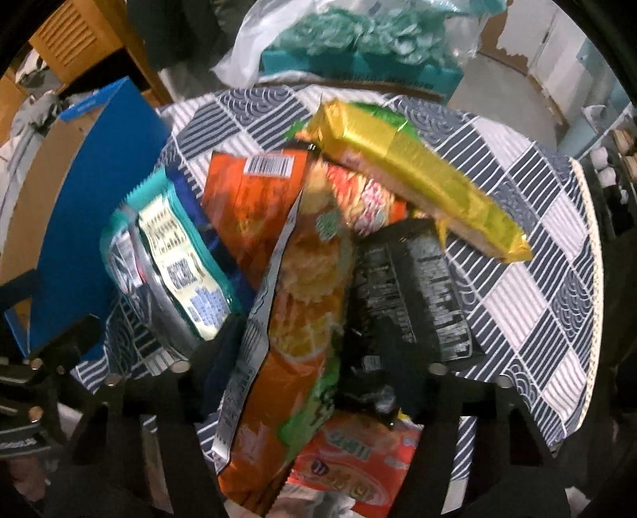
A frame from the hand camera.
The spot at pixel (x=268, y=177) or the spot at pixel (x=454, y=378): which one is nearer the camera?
the spot at pixel (x=454, y=378)
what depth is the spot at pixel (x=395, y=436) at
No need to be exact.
5 inches
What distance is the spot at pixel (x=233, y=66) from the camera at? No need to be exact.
13 inches
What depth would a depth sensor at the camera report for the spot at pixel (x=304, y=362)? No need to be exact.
3 inches
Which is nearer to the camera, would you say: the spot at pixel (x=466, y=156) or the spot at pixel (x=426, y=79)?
the spot at pixel (x=466, y=156)
